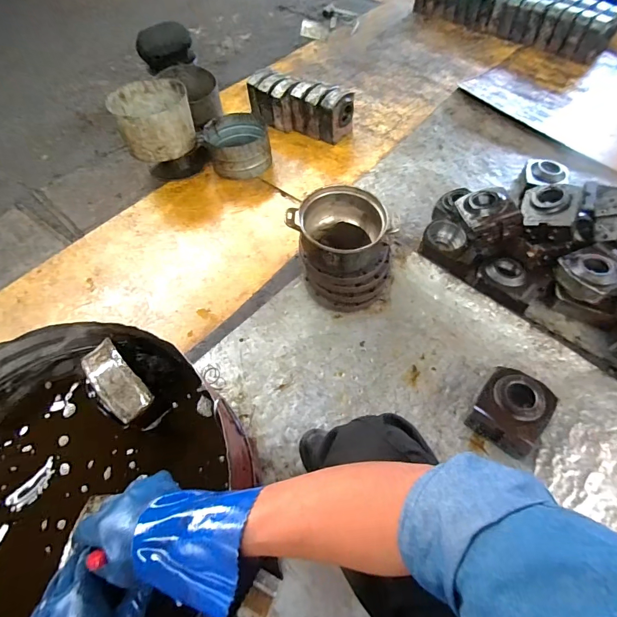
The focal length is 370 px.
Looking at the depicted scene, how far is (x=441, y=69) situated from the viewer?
7.022ft

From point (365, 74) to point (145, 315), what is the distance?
1866mm

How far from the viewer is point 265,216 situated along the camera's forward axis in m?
1.48

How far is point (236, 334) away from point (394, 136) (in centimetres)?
127.7

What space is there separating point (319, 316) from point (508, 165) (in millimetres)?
1200

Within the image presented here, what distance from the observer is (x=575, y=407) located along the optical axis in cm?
98.4

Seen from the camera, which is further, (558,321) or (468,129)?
(468,129)

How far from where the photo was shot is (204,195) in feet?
5.14

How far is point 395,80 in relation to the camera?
2119mm

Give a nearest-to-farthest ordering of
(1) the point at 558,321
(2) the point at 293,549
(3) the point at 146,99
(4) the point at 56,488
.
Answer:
(2) the point at 293,549 → (4) the point at 56,488 → (1) the point at 558,321 → (3) the point at 146,99

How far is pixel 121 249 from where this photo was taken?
1.41m

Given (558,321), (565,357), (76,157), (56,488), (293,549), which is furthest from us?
(76,157)

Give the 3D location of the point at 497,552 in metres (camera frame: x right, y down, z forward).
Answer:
(0.127, 0.164, 0.249)

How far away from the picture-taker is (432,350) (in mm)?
1109

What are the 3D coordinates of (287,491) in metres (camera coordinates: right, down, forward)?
(-0.020, 0.178, 0.364)

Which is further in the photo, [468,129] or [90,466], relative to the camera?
[468,129]

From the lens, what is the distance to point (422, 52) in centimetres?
224.3

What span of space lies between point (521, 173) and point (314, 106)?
94.8cm

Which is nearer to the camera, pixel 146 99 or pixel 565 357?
pixel 565 357

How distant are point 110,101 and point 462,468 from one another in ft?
5.83

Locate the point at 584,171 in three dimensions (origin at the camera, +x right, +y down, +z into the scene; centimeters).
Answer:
(122.3, -60.9, 161.3)

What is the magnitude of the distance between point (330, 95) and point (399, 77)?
794mm

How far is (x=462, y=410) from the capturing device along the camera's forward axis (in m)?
1.02
